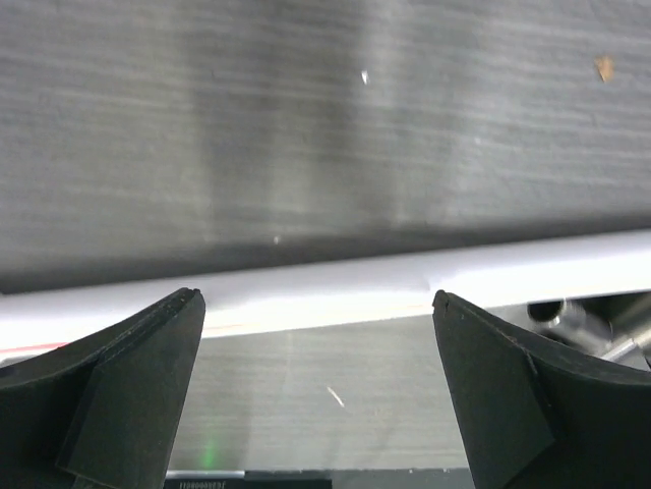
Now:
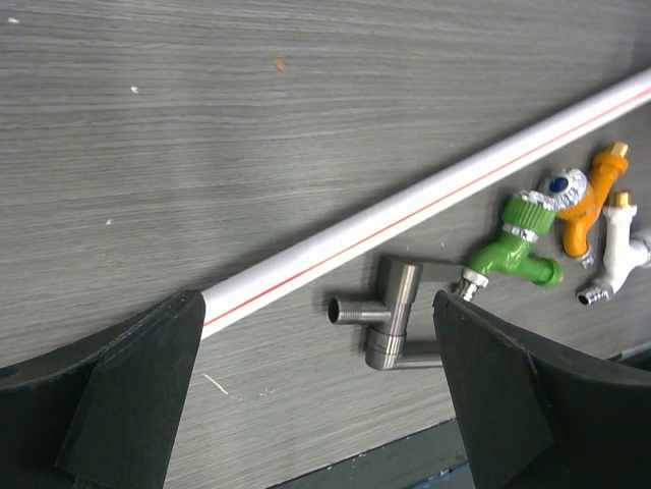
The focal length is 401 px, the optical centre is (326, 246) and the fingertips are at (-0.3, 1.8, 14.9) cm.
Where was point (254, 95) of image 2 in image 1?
[536, 112]
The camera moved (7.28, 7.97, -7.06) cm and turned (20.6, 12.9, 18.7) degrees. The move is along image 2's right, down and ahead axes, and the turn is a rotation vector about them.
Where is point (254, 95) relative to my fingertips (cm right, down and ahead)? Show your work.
Same point in image 1: (536, 112)
Lens distortion: small
With the camera's turn undone = (536, 112) rotated by (-20.6, -12.9, -18.7) degrees = (398, 225)
Parallax in x = 398 - 254 = 144 px
Pixels from centre = 398 - 326 = 72 px
Depth = (focal length × move right - pixels from centre × move ahead) / parallax = (401 × 7.28 - 72 × (-7.06)) / 144 = (2919.28 - (-508.32)) / 144 = 3427.6 / 144 = 23.8 cm
Right of the camera = (x - centre x) × depth / focal length = (254 - 326) × 23.8 / 401 = -4.3 cm
Down from the camera = (y - centre y) × depth / focal length = (95 - 246) × 23.8 / 401 = -9.0 cm
From the fingertips = (right, down, depth) - fingertips = (-4.3, -9.0, 23.8) - (-0.3, 1.8, 14.9) = (-4.0, -10.8, 8.9) cm
Between the fingers? no
